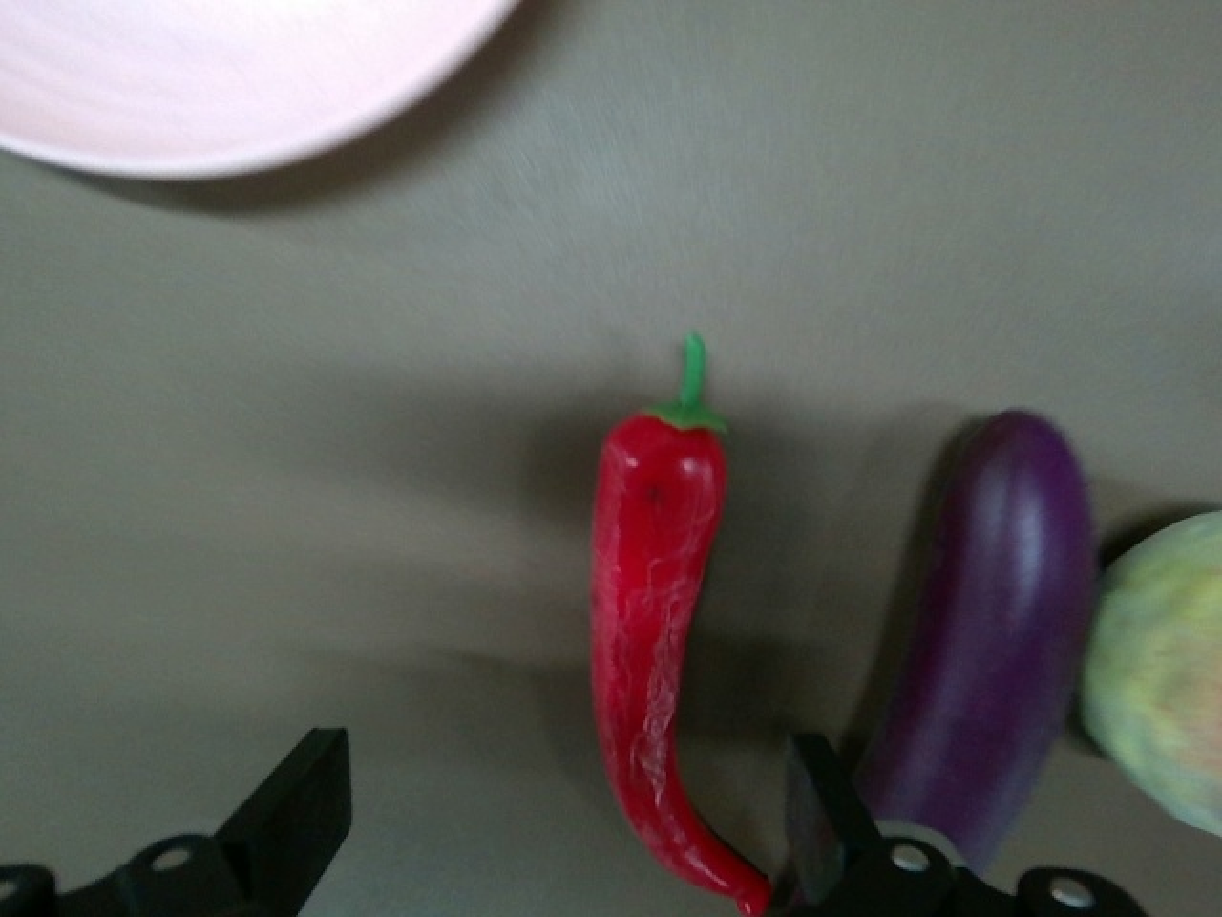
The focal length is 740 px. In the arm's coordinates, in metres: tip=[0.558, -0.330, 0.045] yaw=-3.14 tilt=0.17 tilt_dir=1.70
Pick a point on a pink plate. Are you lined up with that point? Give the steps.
Pink plate: pixel (210, 77)
Where the gripper would land: (577, 638)
Gap right in the picture ~ -0.080 m
Gap up in the picture ~ 0.147 m
Picture right, in the arm's axes = (cos(yaw), sin(yaw)) = (cos(-3.14), sin(-3.14)) = (-1.000, -0.002)
Picture up, in the arm's axes = (-sin(yaw), cos(yaw)) = (0.002, -1.000)
Move = gap right * picture right + gap up * picture up = -0.080 * (-1.000, -0.002) + 0.147 * (0.002, -1.000) = (0.080, -0.147) m
Target = tip + move = (0.558, -0.330) + (0.080, -0.147) = (0.638, -0.477) m
Length of the move = sqrt(0.080**2 + (-0.147)**2) = 0.167 m
Lined up (within 0.02 m)? 0.167 >= 0.02, so no
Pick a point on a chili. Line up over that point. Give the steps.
Chili: pixel (653, 631)
Where the gripper would land: (577, 638)
Gap right in the picture ~ 0.021 m
Gap up in the picture ~ 0.016 m
Picture right, in the arm's axes = (cos(yaw), sin(yaw)) = (cos(-3.14), sin(-3.14)) = (-1.000, -0.002)
Picture up, in the arm's axes = (-sin(yaw), cos(yaw)) = (0.002, -1.000)
Move = gap right * picture right + gap up * picture up = 0.021 * (-1.000, -0.002) + 0.016 * (0.002, -1.000) = (-0.021, -0.016) m
Target = tip + move = (0.558, -0.330) + (-0.021, -0.016) = (0.537, -0.346) m
Length of the move = sqrt((-0.021)**2 + (-0.016)**2) = 0.026 m
Lined up before moving (within 0.02 m)? 0.026 >= 0.02, so no
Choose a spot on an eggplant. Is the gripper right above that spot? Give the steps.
Eggplant: pixel (993, 631)
Where the gripper would land: (577, 638)
Gap right in the picture ~ 0.103 m
Gap up in the picture ~ 0.016 m
Picture right, in the arm's axes = (cos(yaw), sin(yaw)) = (cos(-3.14), sin(-3.14)) = (-1.000, -0.002)
Picture up, in the arm's axes = (-sin(yaw), cos(yaw)) = (0.002, -1.000)
Move = gap right * picture right + gap up * picture up = 0.103 * (-1.000, -0.002) + 0.016 * (0.002, -1.000) = (-0.103, -0.016) m
Target = tip + move = (0.558, -0.330) + (-0.103, -0.016) = (0.455, -0.346) m
Length of the move = sqrt((-0.103)**2 + (-0.016)**2) = 0.104 m
Lined up (within 0.02 m)? 0.104 >= 0.02, so no
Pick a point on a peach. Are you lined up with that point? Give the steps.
Peach: pixel (1165, 669)
Where the gripper would land: (577, 638)
Gap right in the picture ~ 0.139 m
Gap up in the picture ~ 0.010 m (measured in the arm's xy plane; from this camera angle, the point appears below the landing spot)
Picture right, in the arm's axes = (cos(yaw), sin(yaw)) = (cos(-3.14), sin(-3.14)) = (-1.000, -0.002)
Picture up, in the arm's axes = (-sin(yaw), cos(yaw)) = (0.002, -1.000)
Move = gap right * picture right + gap up * picture up = 0.139 * (-1.000, -0.002) + 0.010 * (0.002, -1.000) = (-0.139, -0.010) m
Target = tip + move = (0.558, -0.330) + (-0.139, -0.010) = (0.419, -0.340) m
Length of the move = sqrt((-0.139)**2 + (-0.010)**2) = 0.139 m
Lined up (within 0.02 m)? 0.139 >= 0.02, so no
